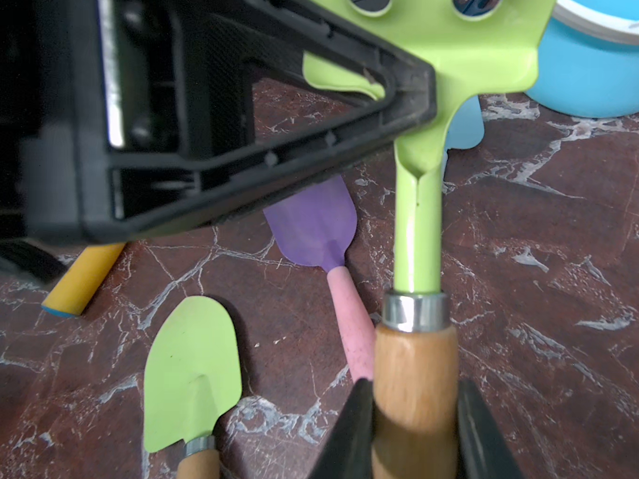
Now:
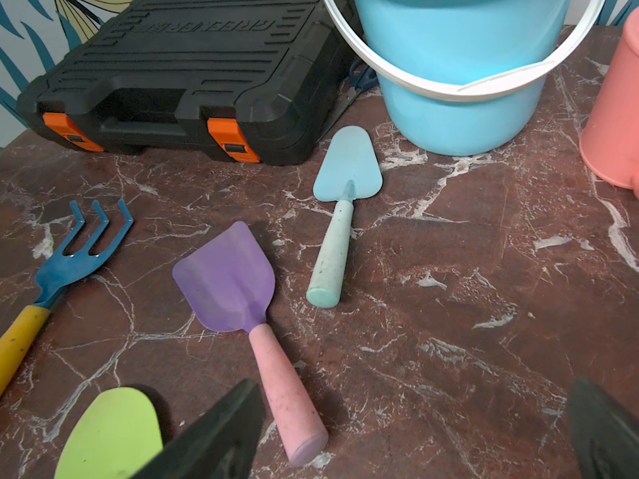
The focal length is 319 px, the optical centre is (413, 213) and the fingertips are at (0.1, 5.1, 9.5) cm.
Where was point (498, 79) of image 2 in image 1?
out of view
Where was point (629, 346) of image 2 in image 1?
out of view
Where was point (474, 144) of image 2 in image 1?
[607, 105]
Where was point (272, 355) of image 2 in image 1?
[350, 302]
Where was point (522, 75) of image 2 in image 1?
out of view
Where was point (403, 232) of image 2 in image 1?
[501, 197]
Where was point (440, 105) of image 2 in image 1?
[586, 46]
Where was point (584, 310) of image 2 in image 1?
out of view
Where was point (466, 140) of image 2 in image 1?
[599, 98]
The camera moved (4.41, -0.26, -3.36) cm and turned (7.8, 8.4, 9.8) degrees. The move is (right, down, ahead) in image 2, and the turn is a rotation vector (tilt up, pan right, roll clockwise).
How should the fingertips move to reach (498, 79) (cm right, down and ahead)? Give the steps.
Same point in image 1: out of view, so can't triangulate
Depth by eye ≈ 24.4 cm
Right of the camera ≈ 6.6 cm
Down from the camera ≈ -9.6 cm
From the fingertips = (right, down, depth) - fingertips = (6.6, -9.6, 24.4) - (0.1, 5.1, 9.5) = (6.5, -14.7, 14.9) cm
Between the fingers? no
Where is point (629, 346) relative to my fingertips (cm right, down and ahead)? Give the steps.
Same point in image 1: out of view, so can't triangulate
Depth by eye ≈ 23.4 cm
Right of the camera ≈ 16.0 cm
Down from the camera ≈ 9.1 cm
From the fingertips = (right, down, depth) - fingertips = (16.0, 9.1, 23.4) - (0.1, 5.1, 9.5) = (15.9, 4.0, 13.9) cm
Between the fingers? no
